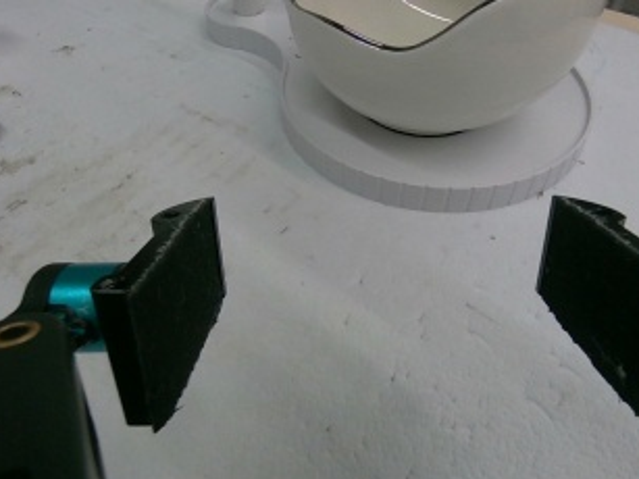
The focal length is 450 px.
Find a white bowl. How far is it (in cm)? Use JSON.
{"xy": [436, 65], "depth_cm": 16.2}
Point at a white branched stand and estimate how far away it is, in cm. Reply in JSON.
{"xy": [475, 171], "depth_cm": 20.6}
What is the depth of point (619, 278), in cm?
8.3
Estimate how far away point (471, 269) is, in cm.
18.6
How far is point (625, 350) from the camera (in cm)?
8.3
